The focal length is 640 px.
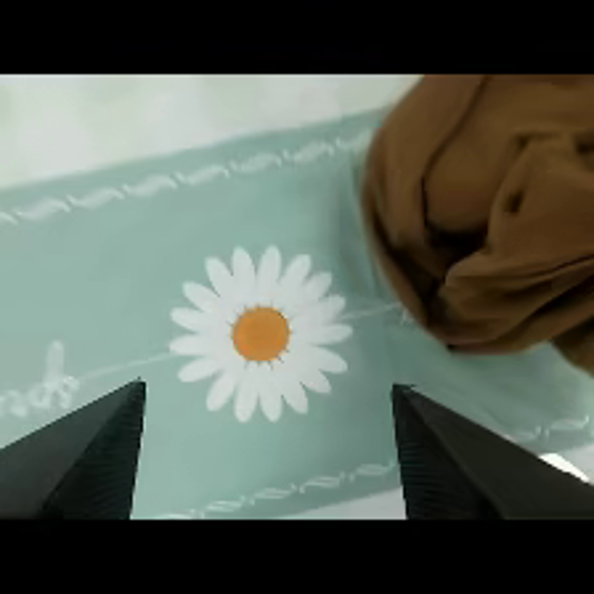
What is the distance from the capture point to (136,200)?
41.0cm

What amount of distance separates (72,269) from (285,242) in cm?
13.8

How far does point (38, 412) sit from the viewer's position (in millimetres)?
417

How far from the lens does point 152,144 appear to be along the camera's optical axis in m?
0.41

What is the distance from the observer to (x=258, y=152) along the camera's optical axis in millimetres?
415

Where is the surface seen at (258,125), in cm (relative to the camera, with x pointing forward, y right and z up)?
(41.5, -1.2, 11.8)

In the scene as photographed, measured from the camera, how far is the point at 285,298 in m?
0.42

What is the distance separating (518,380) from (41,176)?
1.139ft

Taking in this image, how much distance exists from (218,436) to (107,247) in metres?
0.14

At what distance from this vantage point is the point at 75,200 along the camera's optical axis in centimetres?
40.7

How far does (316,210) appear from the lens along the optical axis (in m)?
0.42

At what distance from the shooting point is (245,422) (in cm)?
42.8

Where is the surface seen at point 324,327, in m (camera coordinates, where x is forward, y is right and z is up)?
(0.427, 0.032, -0.013)

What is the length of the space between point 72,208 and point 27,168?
1.46 inches

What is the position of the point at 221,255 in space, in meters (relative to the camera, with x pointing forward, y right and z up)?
(0.417, -0.036, 0.034)

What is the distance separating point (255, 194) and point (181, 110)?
72 millimetres

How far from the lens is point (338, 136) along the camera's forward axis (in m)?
0.42

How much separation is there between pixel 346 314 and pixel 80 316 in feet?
0.57
